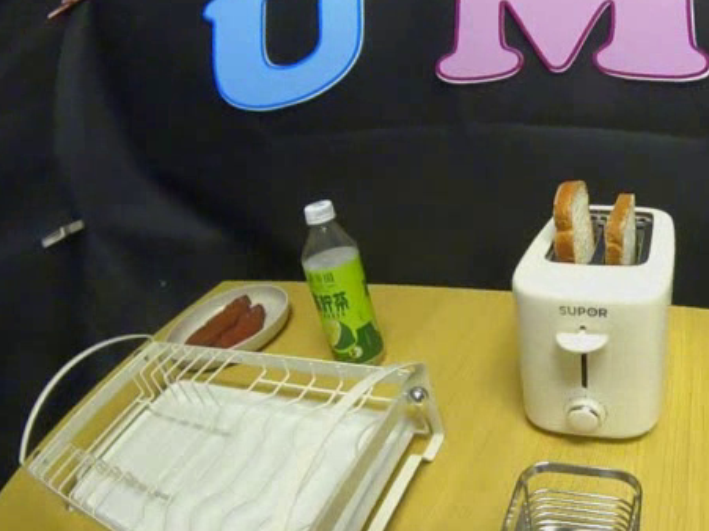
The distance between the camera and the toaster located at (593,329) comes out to 32.5 centimetres.
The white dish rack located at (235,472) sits 45.5 centimetres from the camera.
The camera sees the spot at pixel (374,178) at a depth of 76.4 centimetres.
